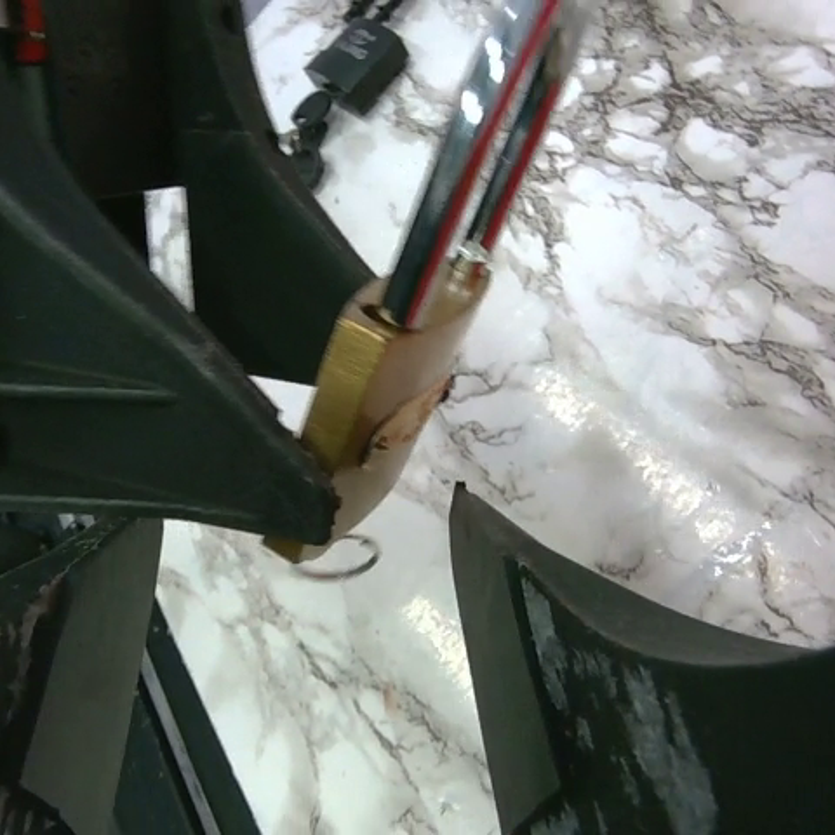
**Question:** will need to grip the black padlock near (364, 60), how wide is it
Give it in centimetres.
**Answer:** 5.2

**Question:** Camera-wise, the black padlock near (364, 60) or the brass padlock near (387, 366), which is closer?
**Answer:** brass padlock

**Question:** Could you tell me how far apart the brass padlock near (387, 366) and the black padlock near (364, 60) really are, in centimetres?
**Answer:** 37.4

